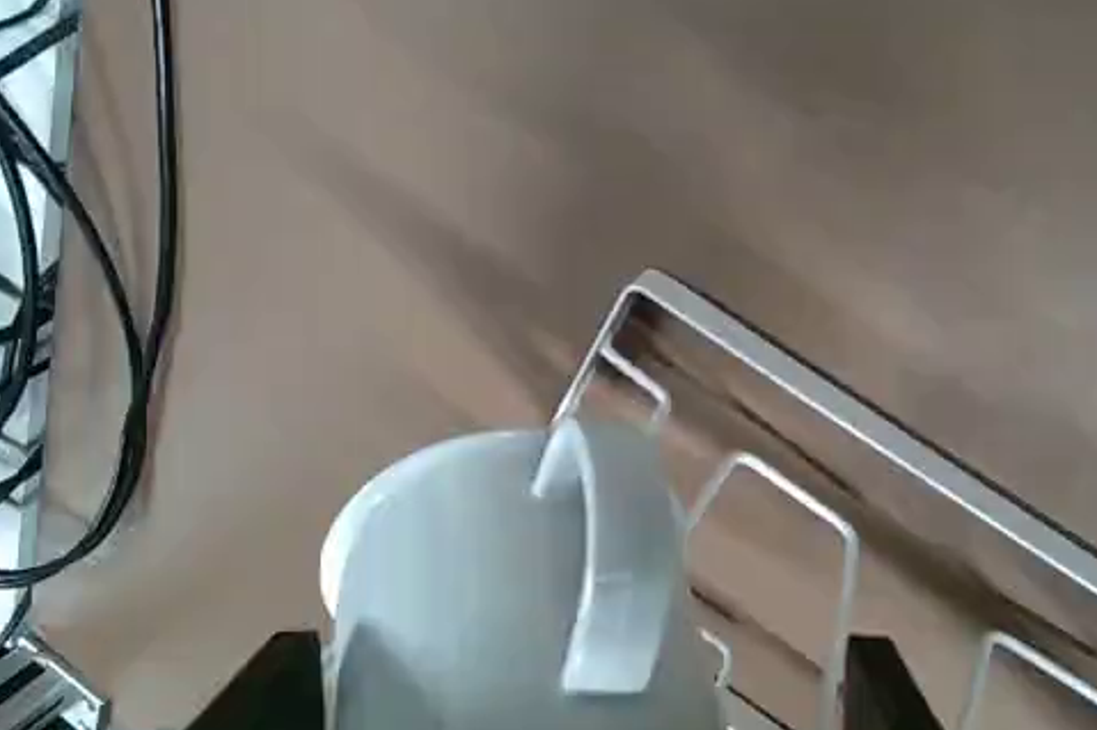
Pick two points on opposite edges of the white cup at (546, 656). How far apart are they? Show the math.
Physical size: about 6.1 cm
Endpoints: (330, 656), (704, 656)
Size in the image = 704 - 330 = 374 px
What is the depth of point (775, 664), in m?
0.30
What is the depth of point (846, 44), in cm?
21.0
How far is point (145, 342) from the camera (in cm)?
36.4
